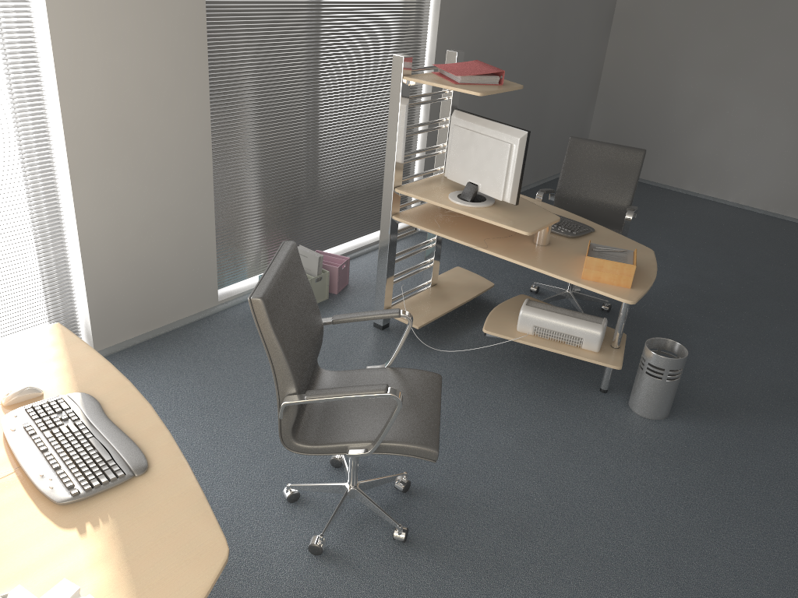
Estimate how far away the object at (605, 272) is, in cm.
333.2
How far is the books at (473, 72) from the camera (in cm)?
352.3
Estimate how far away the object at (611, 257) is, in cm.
330.6
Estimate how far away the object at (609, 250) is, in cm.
338.1
